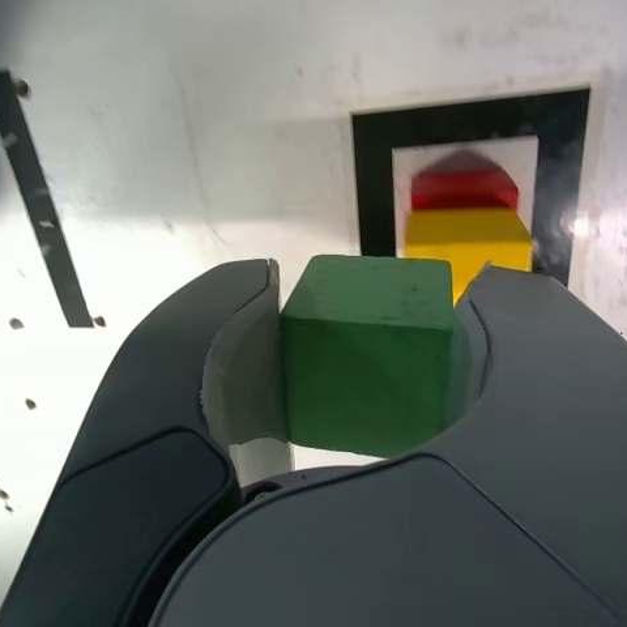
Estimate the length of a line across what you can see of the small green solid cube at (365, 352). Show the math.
True span ~ 4.9 cm
Opposite edges: (361, 453), (369, 257)
Apparent span = sqrt((369 - 361)**2 + (453 - 257)**2) = 196 px
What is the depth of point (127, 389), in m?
0.083
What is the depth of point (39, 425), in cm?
37.4
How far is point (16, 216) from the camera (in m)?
0.296
